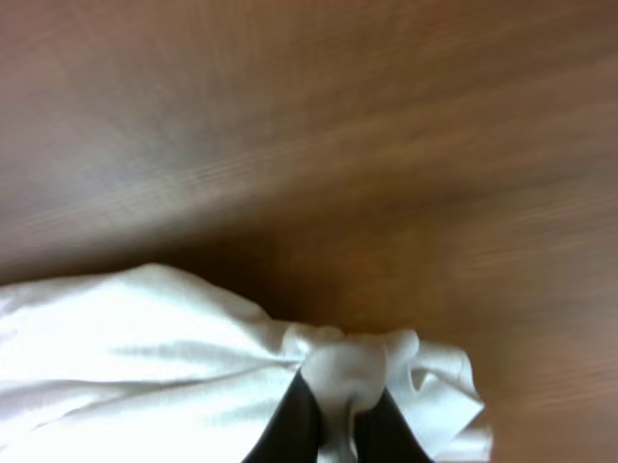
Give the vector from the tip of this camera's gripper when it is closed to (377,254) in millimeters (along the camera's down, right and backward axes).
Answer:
(-24, 23, -91)

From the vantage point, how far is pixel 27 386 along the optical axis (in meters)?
0.226

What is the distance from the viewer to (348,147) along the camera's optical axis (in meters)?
0.177

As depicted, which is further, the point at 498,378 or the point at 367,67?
the point at 498,378

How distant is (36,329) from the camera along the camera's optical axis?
21.4 cm

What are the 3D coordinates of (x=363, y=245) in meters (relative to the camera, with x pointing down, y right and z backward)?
(0.006, 0.025, -0.186)

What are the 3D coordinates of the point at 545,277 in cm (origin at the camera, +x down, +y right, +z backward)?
(2.0, 10.2, -17.1)

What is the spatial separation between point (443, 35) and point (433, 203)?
2.63 inches

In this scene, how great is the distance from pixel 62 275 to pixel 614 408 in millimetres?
279

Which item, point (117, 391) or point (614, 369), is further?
point (117, 391)

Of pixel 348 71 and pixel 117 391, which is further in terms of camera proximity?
pixel 117 391

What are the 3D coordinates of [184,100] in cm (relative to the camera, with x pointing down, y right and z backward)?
(-5.8, -5.4, -18.9)

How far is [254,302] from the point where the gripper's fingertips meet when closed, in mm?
117

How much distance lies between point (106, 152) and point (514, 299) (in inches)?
7.85

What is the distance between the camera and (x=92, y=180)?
0.691 ft

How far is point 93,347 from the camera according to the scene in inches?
8.02

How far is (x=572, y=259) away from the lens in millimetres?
166

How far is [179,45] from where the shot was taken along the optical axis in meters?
0.183

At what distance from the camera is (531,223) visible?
0.167m

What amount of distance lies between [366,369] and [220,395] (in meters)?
0.118

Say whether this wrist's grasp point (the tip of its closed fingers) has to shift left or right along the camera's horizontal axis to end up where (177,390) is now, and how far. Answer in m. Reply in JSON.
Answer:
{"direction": "left", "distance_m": 0.066}

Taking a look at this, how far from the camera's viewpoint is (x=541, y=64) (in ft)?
0.497

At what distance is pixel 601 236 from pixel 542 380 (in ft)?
0.233

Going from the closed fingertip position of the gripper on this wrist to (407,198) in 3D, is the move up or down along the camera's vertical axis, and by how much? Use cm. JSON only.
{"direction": "up", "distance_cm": 4.9}

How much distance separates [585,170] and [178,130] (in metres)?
0.174
